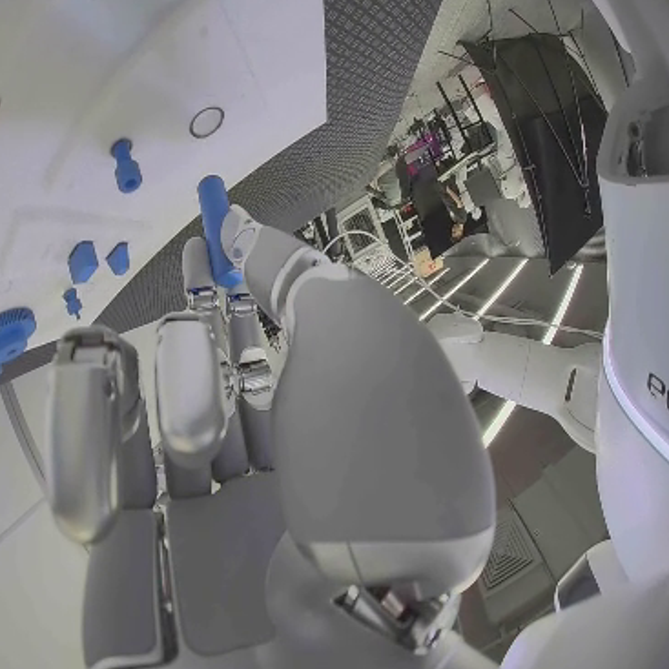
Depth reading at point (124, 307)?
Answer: ~28.6 cm
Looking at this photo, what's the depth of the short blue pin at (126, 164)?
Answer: ~7.9 cm
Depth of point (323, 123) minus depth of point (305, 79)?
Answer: ~7.2 cm
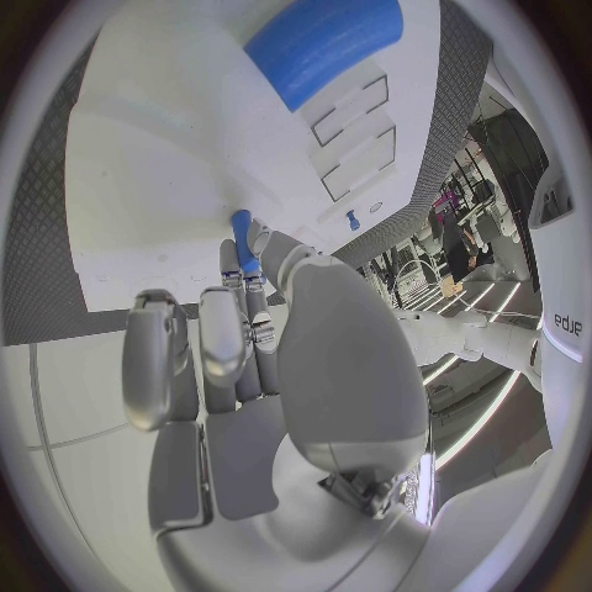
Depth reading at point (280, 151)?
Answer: ~10.1 cm
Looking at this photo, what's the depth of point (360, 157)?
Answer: ~10.9 cm
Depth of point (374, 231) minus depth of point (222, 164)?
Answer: ~24.9 cm
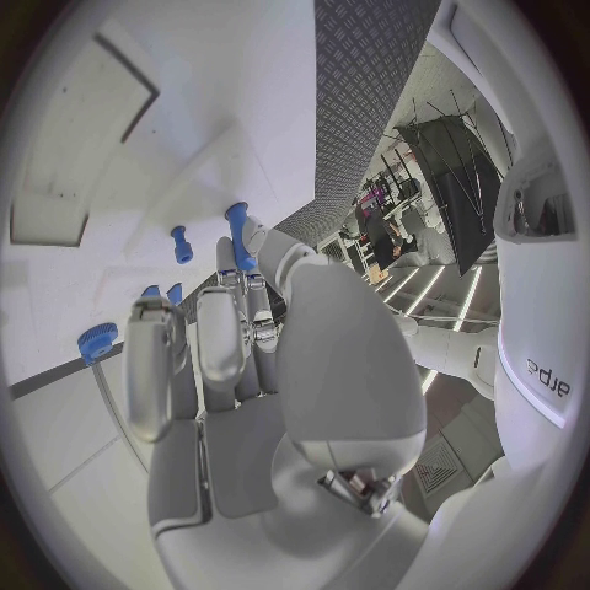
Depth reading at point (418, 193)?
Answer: ~183.9 cm
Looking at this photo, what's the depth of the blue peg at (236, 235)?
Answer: ~12.3 cm
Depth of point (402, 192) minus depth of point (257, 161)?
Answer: ~195.4 cm
